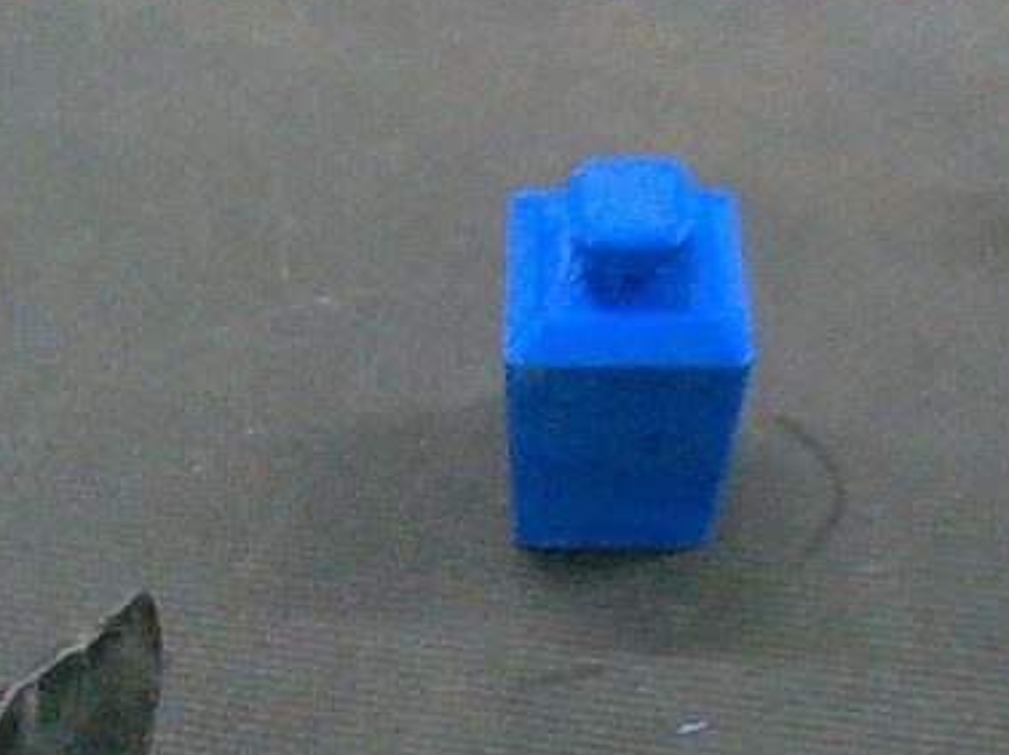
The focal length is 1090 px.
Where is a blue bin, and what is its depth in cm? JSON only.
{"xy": [624, 311], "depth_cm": 19.9}
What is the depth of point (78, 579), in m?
0.251
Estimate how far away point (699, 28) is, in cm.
38.1
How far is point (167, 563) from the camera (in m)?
0.253
